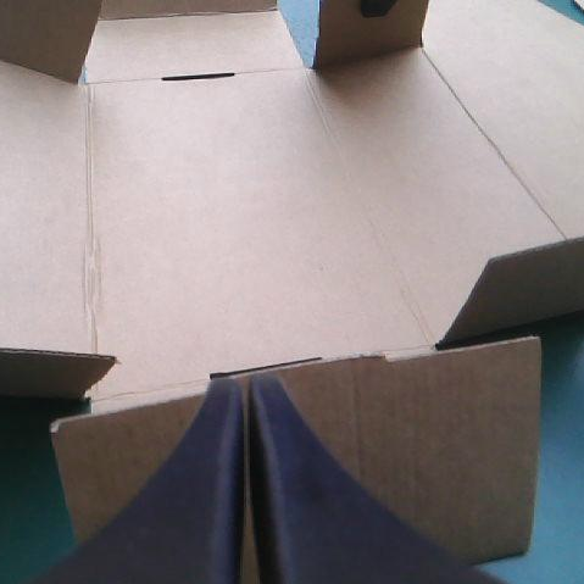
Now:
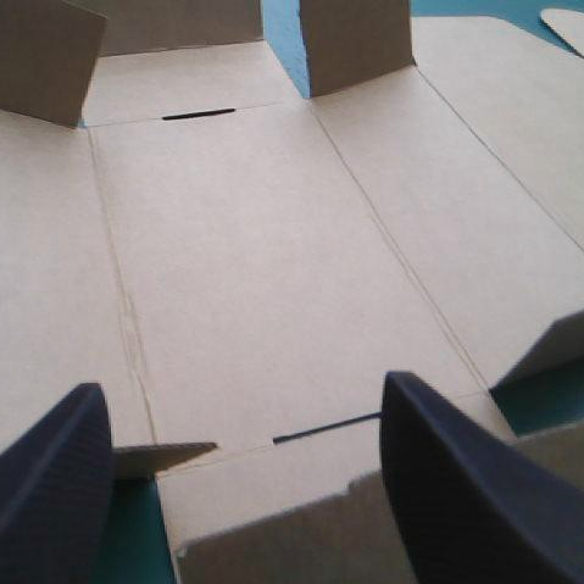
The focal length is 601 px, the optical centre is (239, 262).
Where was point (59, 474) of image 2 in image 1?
on the gripper
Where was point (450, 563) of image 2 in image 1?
on the gripper
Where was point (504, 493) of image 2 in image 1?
on the gripper
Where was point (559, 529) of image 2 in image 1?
on the gripper
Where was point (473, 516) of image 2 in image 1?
on the gripper
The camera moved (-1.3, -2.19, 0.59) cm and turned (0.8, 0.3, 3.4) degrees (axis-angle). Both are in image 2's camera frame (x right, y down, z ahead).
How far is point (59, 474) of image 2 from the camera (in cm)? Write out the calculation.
Match in image 1: it moves with the camera, so can't triangulate
Depth by eye ≈ 9.0 cm
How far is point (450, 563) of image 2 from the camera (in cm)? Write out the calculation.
Match in image 1: it moves with the camera, so can't triangulate
Depth by eye ≈ 8.7 cm
